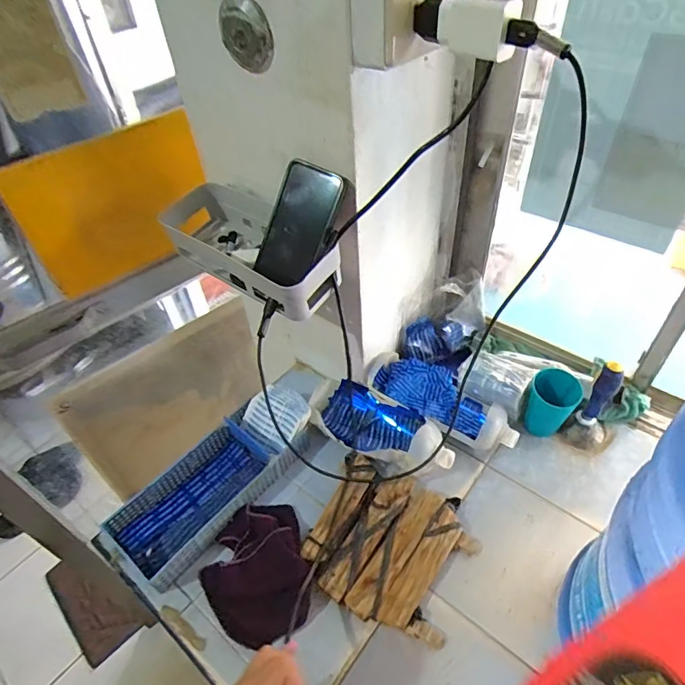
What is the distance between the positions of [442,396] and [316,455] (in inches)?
9.05

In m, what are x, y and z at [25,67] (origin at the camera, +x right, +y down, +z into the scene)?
(-0.429, -0.374, 0.638)

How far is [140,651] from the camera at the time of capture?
58.26 inches

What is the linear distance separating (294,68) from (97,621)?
1.972 meters

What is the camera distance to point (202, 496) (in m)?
0.715

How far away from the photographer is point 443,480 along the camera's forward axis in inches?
27.25

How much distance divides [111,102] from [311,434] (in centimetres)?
139.3

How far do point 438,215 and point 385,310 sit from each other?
18.1 centimetres

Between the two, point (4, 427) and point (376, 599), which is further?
point (4, 427)

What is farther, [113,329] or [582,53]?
[113,329]

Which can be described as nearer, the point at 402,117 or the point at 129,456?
the point at 402,117

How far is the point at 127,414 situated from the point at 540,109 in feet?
3.075

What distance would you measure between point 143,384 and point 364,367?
498 mm

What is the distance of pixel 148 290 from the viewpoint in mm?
855

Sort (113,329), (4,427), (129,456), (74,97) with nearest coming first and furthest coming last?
1. (74,97)
2. (113,329)
3. (129,456)
4. (4,427)

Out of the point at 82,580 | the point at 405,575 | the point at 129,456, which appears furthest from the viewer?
the point at 82,580

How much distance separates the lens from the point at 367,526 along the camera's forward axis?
64.0 cm

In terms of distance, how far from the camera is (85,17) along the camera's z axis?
1.387 metres

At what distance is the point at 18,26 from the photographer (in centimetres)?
60.9

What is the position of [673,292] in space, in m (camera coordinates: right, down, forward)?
(0.464, -0.070, 0.644)

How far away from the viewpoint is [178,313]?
6.520ft

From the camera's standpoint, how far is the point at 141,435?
40.79 inches

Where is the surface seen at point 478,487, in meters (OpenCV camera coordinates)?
(0.205, 0.218, 0.703)
